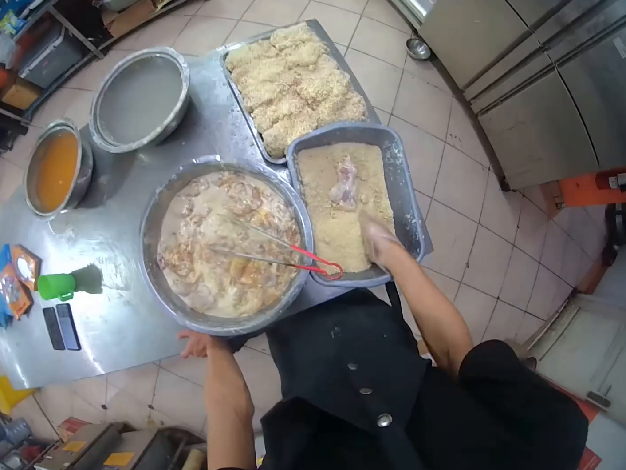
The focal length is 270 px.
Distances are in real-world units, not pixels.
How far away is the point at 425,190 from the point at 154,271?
1.554 metres

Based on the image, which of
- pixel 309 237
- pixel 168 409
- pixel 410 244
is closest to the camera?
pixel 309 237

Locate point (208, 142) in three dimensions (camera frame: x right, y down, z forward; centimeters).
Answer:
(-27.7, -25.2, 67.1)

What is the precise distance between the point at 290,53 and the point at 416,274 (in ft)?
1.996

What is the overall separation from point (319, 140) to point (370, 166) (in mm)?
157

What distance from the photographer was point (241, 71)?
1.940ft

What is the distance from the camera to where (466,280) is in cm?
164.2

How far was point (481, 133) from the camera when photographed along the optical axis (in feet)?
5.514

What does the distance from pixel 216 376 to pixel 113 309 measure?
1.603 feet

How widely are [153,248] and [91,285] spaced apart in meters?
0.358

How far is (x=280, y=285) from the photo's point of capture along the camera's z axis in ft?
1.918

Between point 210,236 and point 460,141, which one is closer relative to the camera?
point 210,236

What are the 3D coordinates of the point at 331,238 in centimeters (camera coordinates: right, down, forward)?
(4.1, 0.8, 61.0)

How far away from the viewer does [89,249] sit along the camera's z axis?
643mm

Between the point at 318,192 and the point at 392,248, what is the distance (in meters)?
0.210

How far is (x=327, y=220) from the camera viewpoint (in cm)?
62.2

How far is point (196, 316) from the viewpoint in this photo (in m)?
0.547

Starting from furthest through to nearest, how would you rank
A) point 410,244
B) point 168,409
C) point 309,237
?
point 168,409, point 410,244, point 309,237

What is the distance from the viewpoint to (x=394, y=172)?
0.618 m

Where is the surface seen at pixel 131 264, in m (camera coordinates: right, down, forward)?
(-0.516, 0.082, 0.653)

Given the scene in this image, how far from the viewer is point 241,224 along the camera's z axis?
1.919 ft

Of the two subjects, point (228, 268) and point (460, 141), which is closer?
point (228, 268)

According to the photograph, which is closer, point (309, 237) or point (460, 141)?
point (309, 237)
